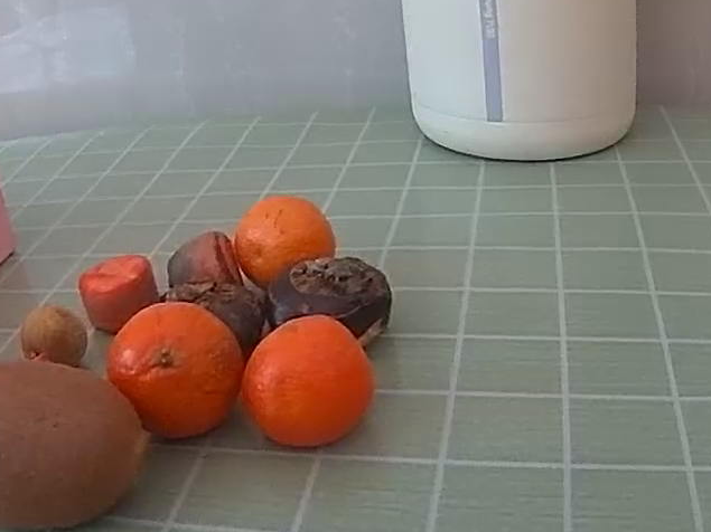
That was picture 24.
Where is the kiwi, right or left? Left.
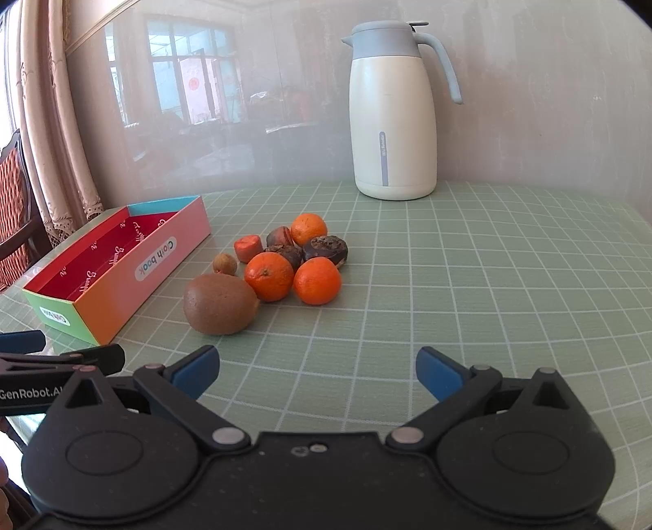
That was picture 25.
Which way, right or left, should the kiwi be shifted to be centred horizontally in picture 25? Right.
